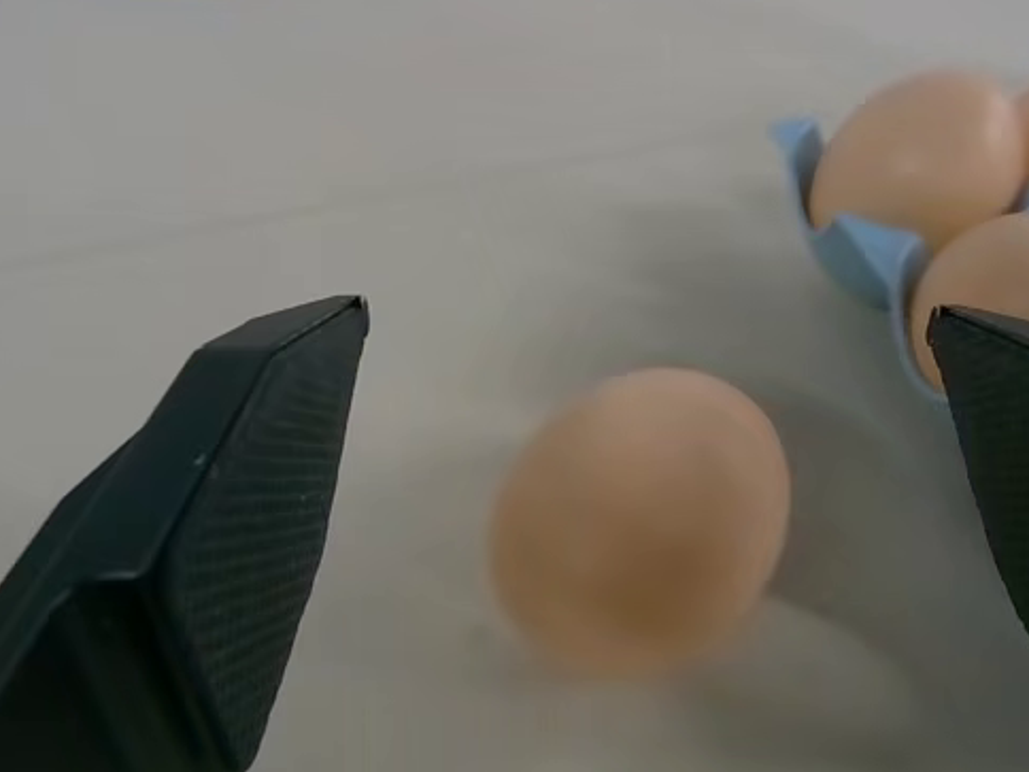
1. Teleop here, how wide is the tan egg at column 638, row 528 so I can set the jaws?
(A) 1.8 centimetres (B) 3.8 centimetres
(B) 3.8 centimetres
2. In this picture, how far from the camera is the tan egg at column 638, row 528?
(A) 5.8 centimetres (B) 11.4 centimetres
(B) 11.4 centimetres
